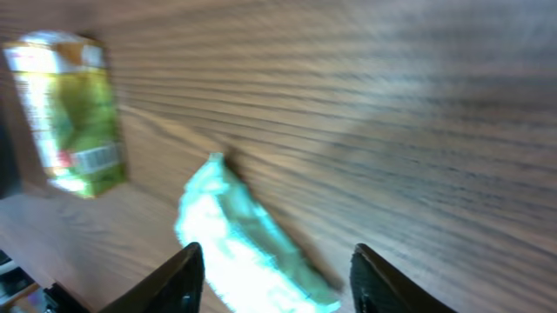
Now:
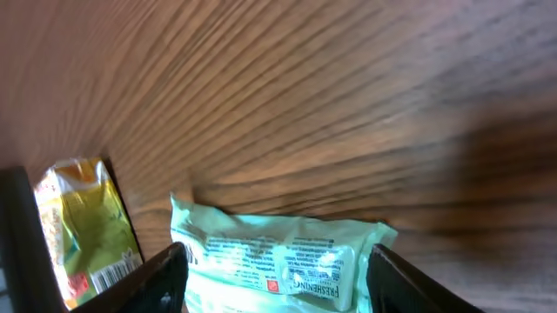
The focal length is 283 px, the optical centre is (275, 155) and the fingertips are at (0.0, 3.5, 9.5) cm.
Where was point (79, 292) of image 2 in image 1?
[68, 165]
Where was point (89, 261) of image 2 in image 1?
[76, 140]
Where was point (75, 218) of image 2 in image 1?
[66, 99]
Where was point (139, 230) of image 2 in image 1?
[127, 126]
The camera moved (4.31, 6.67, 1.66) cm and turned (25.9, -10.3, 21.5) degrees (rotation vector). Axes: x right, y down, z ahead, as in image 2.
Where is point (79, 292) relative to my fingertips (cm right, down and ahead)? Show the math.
In image 1: (68, 165)
Lens distortion: small
Without the rotation = (68, 165) rotated by (-25.9, 10.3, -21.5) degrees = (151, 370)
Parallax in y = 370 − 292 = 78 px
Pixels from centre = 370 − 155 = 215 px
Depth = (focal length × move down − pixels from centre × move ahead) / parallax = (283 × 6.67 − 215 × 1.66) / 78 = (1887.61 − 356.9) / 78 = 1530.71 / 78 = 19.6 cm
Right of the camera ≈ -13.8 cm
Down from the camera ≈ 9.7 cm
From the fingertips = (right, down, depth) − fingertips = (-13.8, 9.7, 19.6) − (0.0, 3.5, 9.5) = (-13.8, 6.2, 10.1) cm
Is that point where the fingertips would close? no
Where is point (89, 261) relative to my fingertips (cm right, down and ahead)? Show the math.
In image 1: (76, 140)
Lens distortion: small
Without the rotation = (76, 140) rotated by (-25.9, 10.3, -21.5) degrees = (155, 337)
Parallax in y = 337 − 261 = 76 px
Pixels from centre = 337 − 155 = 182 px
Depth = (focal length × move down − pixels from centre × move ahead) / parallax = (283 × 6.67 − 182 × 1.66) / 76 = (1887.61 − 302.12) / 76 = 1585.49 / 76 = 20.9 cm
Right of the camera ≈ -13.9 cm
Down from the camera ≈ 7.9 cm
From the fingertips = (right, down, depth) − fingertips = (-13.9, 7.9, 20.9) − (0.0, 3.5, 9.5) = (-13.9, 4.4, 11.4) cm
Is that point where the fingertips would close? no
